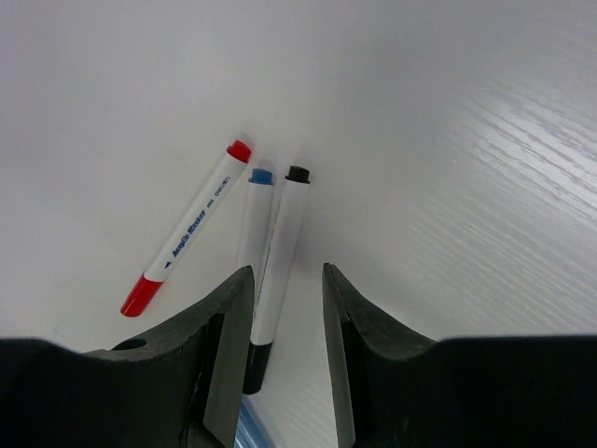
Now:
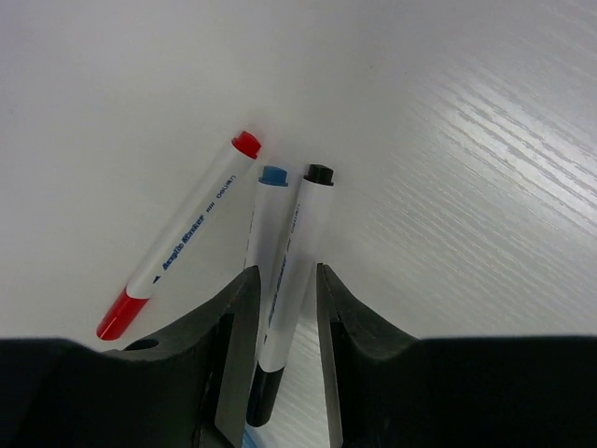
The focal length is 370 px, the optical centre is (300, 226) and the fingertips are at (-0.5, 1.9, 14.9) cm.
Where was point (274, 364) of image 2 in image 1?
[263, 337]
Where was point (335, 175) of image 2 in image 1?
[311, 174]
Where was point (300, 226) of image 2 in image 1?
[281, 219]
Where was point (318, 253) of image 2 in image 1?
[299, 240]
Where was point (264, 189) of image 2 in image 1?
[253, 187]
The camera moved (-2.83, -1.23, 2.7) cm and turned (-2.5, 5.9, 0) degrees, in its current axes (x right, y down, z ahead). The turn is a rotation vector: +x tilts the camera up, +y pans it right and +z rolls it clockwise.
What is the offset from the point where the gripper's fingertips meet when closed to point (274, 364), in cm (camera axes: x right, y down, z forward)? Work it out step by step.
Same point in image 1: (263, 337)
Lens distortion: small
Without the rotation = (263, 337) rotated by (2.5, -5.9, 0) degrees = (225, 321)
Disparity in x = 225 - 274 = -49 px
Pixels from centre = 225 - 300 = -75 px
Depth = (focal length · move right - pixels from centre · move ahead) / disparity = (370 · (-2.83) - (-75) · 2.7) / (-49) = (-1047.1 - (-202.5)) / (-49) = -844.6 / (-49) = 17.2 cm
Right of the camera = (x - centre x) · depth / focal length = (274 - 300) · 17.2 / 370 = -1.2 cm
Down from the camera = (y - centre y) · depth / focal length = (364 - 226) · 17.2 / 370 = 6.4 cm
Offset = (right, down, depth) - fingertips = (-1.2, 6.4, 17.2) - (-0.5, 1.9, 14.9) = (-0.7, 4.5, 2.3) cm
Would the fingertips close on that exact spot? no
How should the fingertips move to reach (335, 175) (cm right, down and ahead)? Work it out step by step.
Same point in image 1: (311, 174)
Lens distortion: small
Without the rotation = (311, 174) rotated by (2.5, -5.9, 0) degrees = (273, 157)
Disparity in x = 273 - 335 = -62 px
Pixels from centre = 273 - 300 = -27 px
Depth = (focal length · move right - pixels from centre · move ahead) / disparity = (370 · (-2.83) - (-27) · 2.7) / (-62) = (-1047.1 - (-72.9)) / (-62) = -974.2 / (-62) = 15.7 cm
Right of the camera = (x - centre x) · depth / focal length = (335 - 300) · 15.7 / 370 = 1.5 cm
Down from the camera = (y - centre y) · depth / focal length = (175 - 226) · 15.7 / 370 = -2.2 cm
Offset = (right, down, depth) - fingertips = (1.5, -2.2, 15.7) - (-0.5, 1.9, 14.9) = (2.0, -4.1, 0.8) cm
Would the fingertips close on that exact spot? no
